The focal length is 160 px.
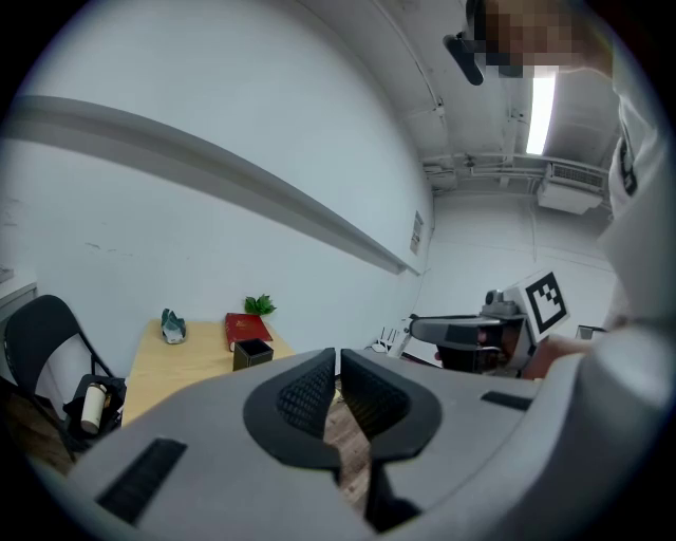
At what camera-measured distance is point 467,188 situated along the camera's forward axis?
2244mm

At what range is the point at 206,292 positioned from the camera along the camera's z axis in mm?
647

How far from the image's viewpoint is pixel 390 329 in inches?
87.11

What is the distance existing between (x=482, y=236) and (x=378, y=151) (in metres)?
2.222

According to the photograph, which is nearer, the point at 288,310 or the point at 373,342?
the point at 288,310

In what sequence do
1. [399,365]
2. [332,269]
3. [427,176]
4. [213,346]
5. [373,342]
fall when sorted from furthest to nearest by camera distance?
[427,176] > [373,342] > [332,269] > [213,346] > [399,365]

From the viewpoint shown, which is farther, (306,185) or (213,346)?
(306,185)

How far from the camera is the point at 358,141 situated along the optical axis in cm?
100.7

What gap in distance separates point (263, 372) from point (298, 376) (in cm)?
1.8

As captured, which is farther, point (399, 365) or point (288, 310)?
point (288, 310)

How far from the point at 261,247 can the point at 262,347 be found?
1.804 feet

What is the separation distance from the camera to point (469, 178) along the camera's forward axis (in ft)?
6.636

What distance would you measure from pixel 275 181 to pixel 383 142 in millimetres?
1221

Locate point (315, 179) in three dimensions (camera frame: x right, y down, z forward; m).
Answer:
(-0.127, -0.507, 0.809)

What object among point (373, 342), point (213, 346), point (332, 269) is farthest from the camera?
point (373, 342)

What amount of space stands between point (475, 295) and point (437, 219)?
4.987 ft

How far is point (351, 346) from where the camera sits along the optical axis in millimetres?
1620

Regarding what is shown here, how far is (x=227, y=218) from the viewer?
2.199ft

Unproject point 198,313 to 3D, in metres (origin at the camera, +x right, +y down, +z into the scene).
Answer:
(-0.688, 0.211, 0.621)

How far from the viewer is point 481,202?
214.4 cm

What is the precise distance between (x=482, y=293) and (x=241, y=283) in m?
2.867

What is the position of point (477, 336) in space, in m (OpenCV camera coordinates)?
(0.153, 0.073, 0.134)

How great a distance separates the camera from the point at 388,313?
84.63 inches
